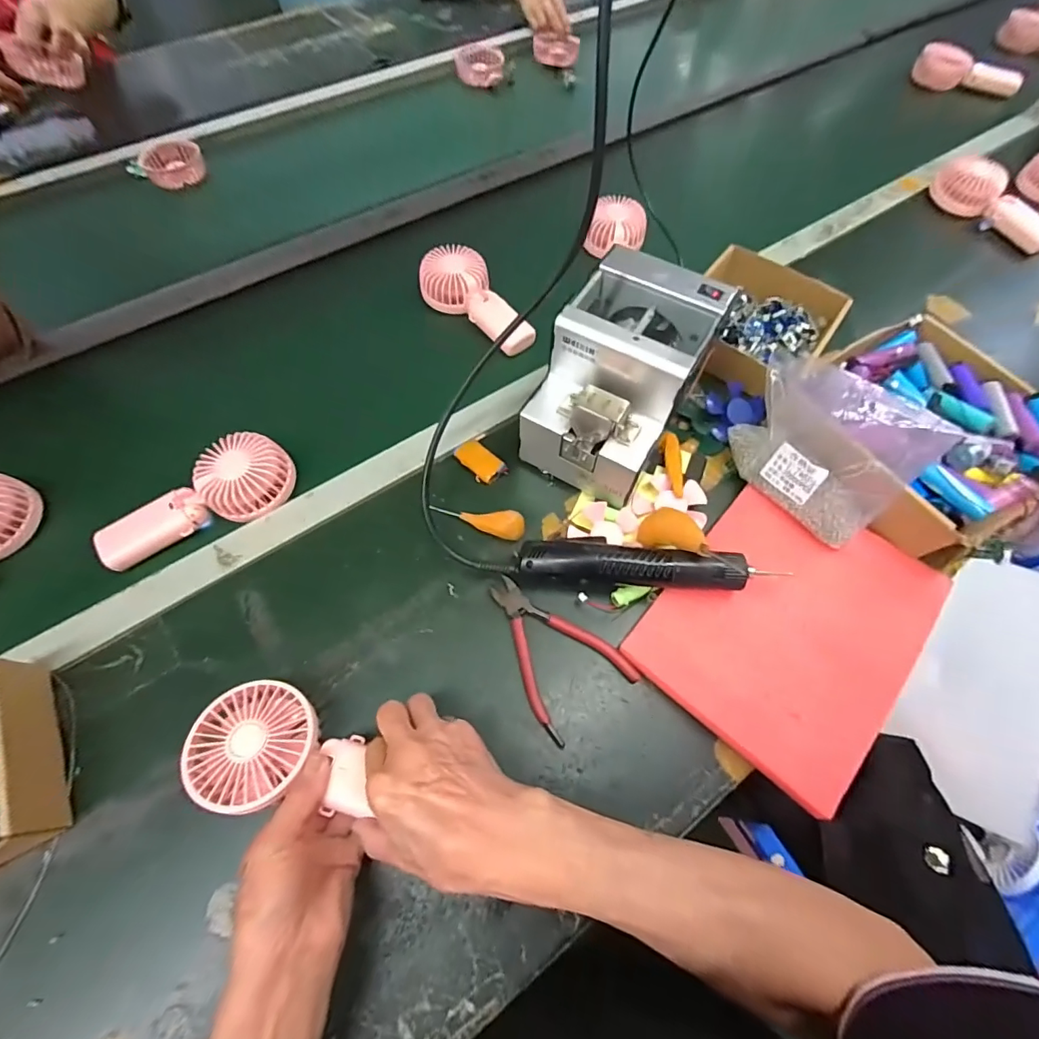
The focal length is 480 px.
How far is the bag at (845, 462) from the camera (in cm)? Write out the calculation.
Edge pixels: (771, 359), (941, 458)
Actual span across the line of sight: about 18.6 cm
Span in the image = sqrt((941 - 771)^2 + (458 - 359)^2) = 197 px
Depth = focal length * actual span / span in the image = 480 * 18.6 / 197 = 45.3 cm
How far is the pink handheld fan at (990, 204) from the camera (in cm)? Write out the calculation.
Edge pixels: (929, 184), (1038, 241)
Actual span across the line of sight: about 18.4 cm
Span in the image = sqrt((1038 - 929)^2 + (241 - 184)^2) = 123 px
Depth = focal length * actual span / span in the image = 480 * 18.4 / 123 = 71.8 cm
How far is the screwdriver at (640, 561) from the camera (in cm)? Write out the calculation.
Edge pixels: (516, 558), (767, 573)
Actual span across the line of sight: about 23.0 cm
Span in the image = sqrt((767 - 516)^2 + (573 - 558)^2) = 251 px
Depth = focal length * actual span / span in the image = 480 * 23.0 / 251 = 44.0 cm
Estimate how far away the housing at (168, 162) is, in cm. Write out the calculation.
Edge pixels: (138, 165), (206, 165)
Actual span across the line of sight: about 10.9 cm
Span in the image = 206 - 138 = 68 px
Depth = focal length * actual span / span in the image = 480 * 10.9 / 68 = 76.9 cm
